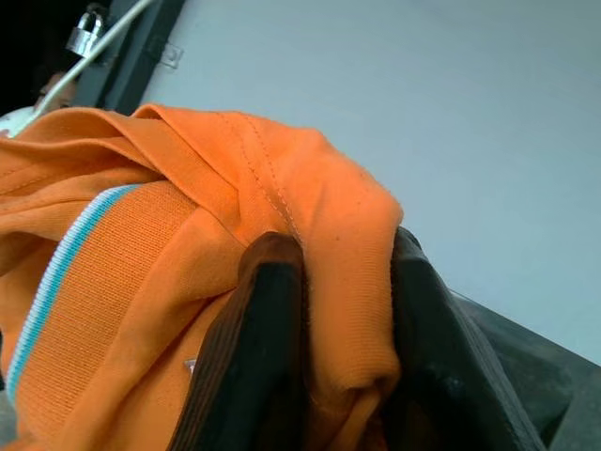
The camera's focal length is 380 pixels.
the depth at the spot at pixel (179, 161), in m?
Looks like 0.105 meters.
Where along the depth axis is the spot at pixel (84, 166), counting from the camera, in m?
It's roughly 0.111 meters from the lens.
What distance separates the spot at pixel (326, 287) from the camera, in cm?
Roughly 6.9 centimeters from the viewpoint.
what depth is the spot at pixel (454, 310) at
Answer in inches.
It's about 2.4 inches away.
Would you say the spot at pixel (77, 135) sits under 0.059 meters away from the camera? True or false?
false
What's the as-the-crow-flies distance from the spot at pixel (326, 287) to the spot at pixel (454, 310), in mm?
Roughly 21 millimeters in a straight line.
